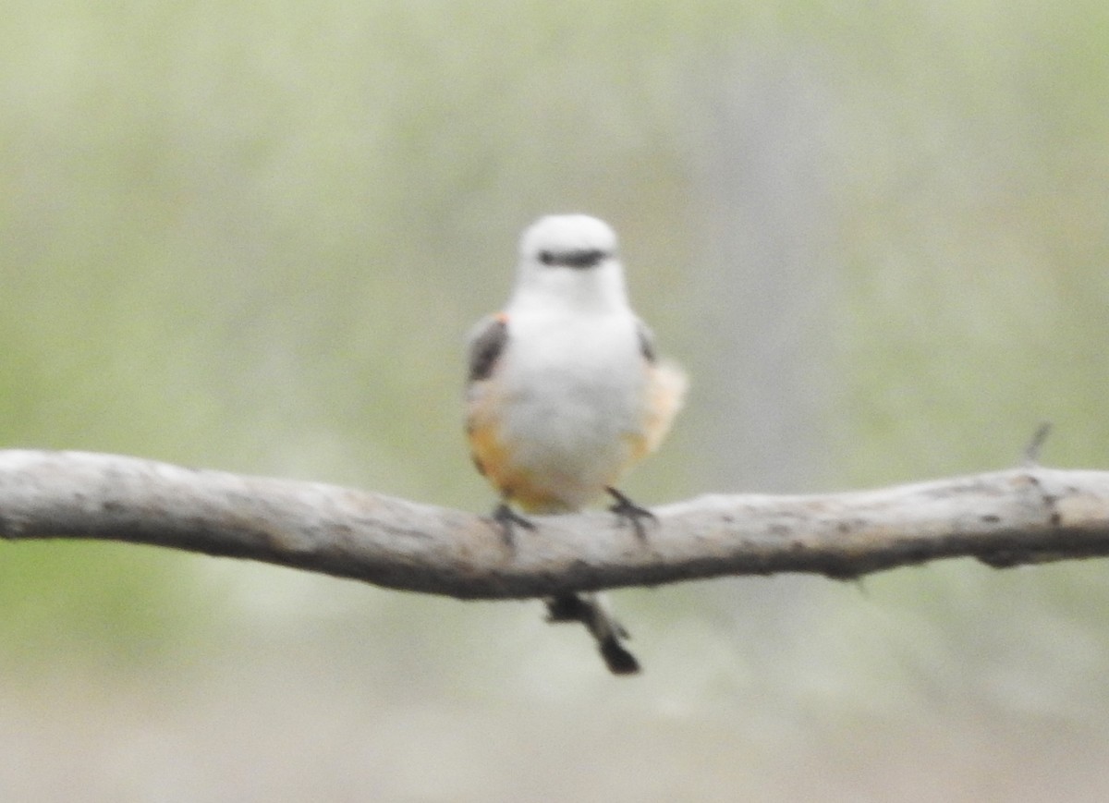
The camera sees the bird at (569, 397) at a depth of 62.0 centimeters.
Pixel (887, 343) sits 80.2 centimeters from the camera.
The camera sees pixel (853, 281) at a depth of 78.7 centimeters.
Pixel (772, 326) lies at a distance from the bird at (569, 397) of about 16.5 centimeters.
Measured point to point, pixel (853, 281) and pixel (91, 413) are 32.8 centimeters apart.
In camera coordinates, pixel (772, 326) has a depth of 76.1 centimeters.
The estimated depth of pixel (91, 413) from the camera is 82.9 centimeters.
